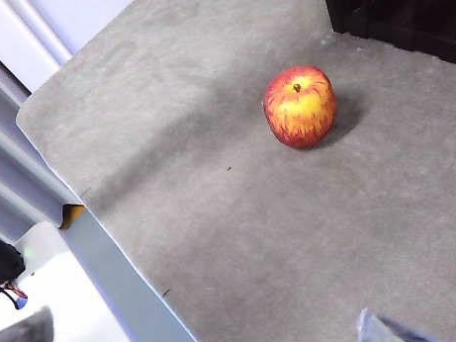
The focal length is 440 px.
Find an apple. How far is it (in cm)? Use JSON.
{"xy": [299, 99], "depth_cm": 42.2}
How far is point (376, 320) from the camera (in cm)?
12.5
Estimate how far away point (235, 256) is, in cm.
43.8
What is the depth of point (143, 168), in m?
0.569
